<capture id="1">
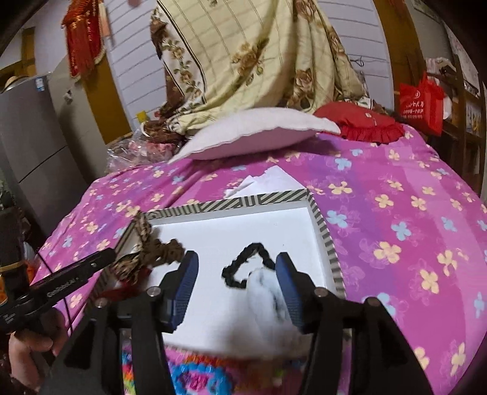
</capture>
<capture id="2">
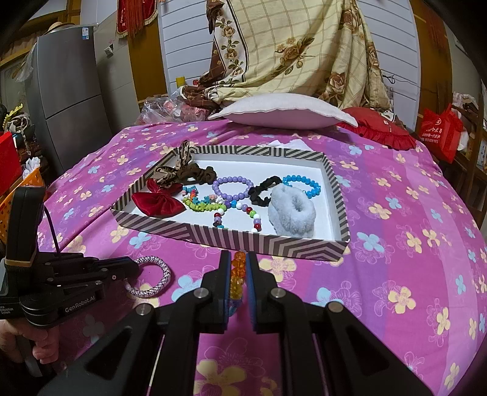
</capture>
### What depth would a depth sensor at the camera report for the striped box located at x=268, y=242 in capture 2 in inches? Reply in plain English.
The camera sees the striped box located at x=268, y=242 in capture 2 at a depth of 7in.

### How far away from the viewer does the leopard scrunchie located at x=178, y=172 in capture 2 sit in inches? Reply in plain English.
From the lens, the leopard scrunchie located at x=178, y=172 in capture 2 is about 13in away.

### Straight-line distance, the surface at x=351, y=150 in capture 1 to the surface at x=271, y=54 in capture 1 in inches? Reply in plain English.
The Euclidean distance from the surface at x=351, y=150 in capture 1 to the surface at x=271, y=54 in capture 1 measures 22in.

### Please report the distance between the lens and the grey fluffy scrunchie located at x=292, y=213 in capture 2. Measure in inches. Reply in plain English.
The depth at the grey fluffy scrunchie located at x=292, y=213 in capture 2 is 7in.

